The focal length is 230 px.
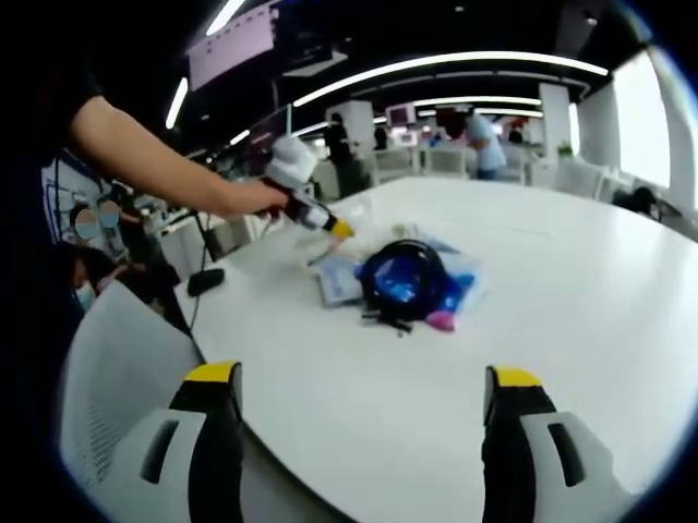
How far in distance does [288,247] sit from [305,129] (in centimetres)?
559.2

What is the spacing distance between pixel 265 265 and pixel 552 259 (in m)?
0.573

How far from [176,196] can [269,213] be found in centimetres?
16.0

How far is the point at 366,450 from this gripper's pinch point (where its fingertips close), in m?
0.091

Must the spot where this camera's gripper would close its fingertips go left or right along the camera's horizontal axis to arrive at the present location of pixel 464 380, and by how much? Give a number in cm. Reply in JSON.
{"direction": "right", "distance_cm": 8.6}

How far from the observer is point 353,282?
1.111 ft

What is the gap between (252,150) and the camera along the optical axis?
0.795 m

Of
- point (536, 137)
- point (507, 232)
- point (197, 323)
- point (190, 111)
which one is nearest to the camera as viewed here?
point (197, 323)

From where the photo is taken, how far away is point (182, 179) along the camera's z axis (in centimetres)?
23.3

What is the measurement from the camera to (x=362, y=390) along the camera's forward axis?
193 millimetres

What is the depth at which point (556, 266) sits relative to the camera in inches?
11.37

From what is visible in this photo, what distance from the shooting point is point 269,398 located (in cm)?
19.2

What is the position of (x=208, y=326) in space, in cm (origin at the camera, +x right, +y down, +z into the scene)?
(-24.1, 9.8, 30.5)

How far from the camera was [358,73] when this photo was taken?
3.206m

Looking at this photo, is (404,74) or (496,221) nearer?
(496,221)

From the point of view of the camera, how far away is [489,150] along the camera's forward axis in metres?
2.014

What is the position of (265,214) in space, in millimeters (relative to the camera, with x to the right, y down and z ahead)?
(-155, -86, 357)

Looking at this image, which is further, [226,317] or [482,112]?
[482,112]

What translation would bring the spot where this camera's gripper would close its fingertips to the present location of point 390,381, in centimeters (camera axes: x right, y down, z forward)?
(1.9, 5.4, 6.9)

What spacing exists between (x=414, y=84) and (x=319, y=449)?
6152 mm

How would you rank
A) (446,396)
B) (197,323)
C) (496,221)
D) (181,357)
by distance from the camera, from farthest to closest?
(496,221), (197,323), (181,357), (446,396)

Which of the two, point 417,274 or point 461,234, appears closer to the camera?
point 417,274

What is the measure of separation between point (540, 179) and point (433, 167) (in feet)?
4.698

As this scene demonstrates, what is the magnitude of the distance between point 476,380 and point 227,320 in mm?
344

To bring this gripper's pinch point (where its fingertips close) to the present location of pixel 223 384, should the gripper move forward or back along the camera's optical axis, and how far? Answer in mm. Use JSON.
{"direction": "back", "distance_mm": 51}

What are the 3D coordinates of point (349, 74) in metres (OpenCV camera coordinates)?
(-0.180, -3.628, 3.275)

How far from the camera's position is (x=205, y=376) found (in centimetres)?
7.9
